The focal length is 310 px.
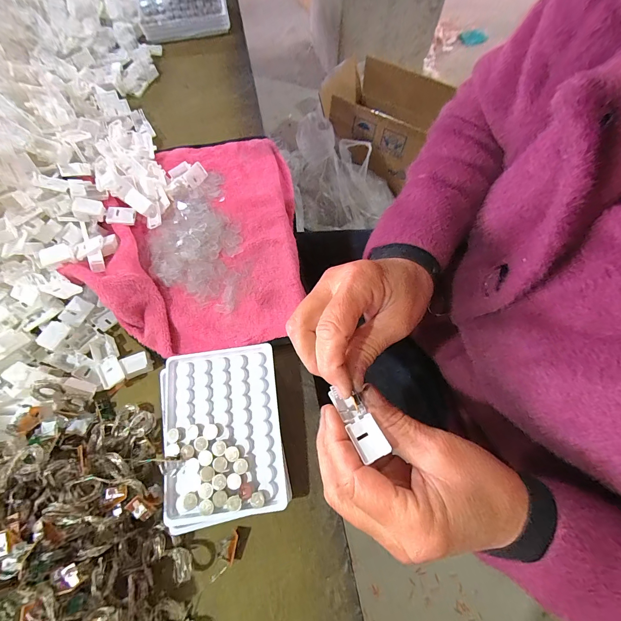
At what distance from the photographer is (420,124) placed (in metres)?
1.265

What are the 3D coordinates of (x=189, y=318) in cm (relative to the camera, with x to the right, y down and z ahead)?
(-12.2, 0.8, 30.8)

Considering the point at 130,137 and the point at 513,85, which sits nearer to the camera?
the point at 513,85

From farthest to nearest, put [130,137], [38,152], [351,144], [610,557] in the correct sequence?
[351,144] → [130,137] → [38,152] → [610,557]

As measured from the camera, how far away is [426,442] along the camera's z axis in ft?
0.623

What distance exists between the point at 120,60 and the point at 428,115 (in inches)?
46.72

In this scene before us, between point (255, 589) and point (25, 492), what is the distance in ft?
0.666

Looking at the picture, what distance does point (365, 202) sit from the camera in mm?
1118

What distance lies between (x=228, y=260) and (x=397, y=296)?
195 mm

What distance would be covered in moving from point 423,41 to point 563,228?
199.2 cm

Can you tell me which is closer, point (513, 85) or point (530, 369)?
point (530, 369)

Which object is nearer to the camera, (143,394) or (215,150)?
(143,394)

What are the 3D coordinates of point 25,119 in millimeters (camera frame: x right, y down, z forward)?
(-283, -190, 305)

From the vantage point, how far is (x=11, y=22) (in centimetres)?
37.5

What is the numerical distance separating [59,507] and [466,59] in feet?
7.983

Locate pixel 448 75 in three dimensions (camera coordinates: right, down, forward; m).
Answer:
(0.780, -1.325, 1.731)

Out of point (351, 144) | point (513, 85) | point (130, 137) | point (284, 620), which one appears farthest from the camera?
point (351, 144)

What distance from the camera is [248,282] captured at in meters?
0.325

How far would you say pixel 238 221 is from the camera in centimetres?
35.1

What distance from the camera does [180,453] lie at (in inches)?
9.57

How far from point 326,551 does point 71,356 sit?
288 millimetres

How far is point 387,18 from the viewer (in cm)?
139.2

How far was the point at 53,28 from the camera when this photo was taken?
402 millimetres
